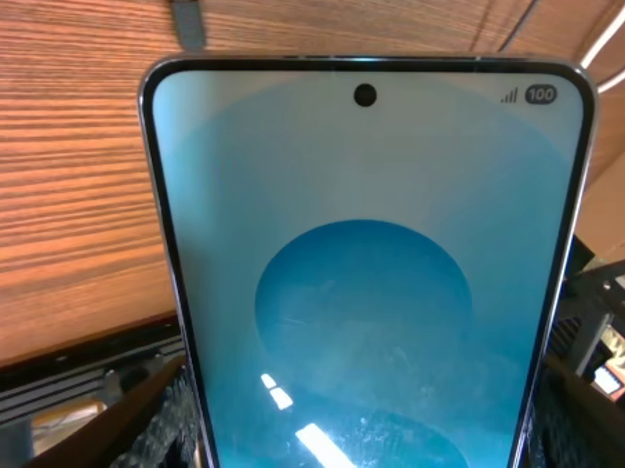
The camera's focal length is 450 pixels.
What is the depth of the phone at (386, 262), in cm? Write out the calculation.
Actual size ≈ 7.1 cm
Edge pixels: (170, 262), (564, 262)
Size in the image = 564 - 170 = 394 px
Depth = focal length * actual size / size in the image = 450 * 7.1 / 394 = 8.1 cm
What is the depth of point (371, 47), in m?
0.268
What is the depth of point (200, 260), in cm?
8.1
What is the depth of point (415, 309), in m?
0.085
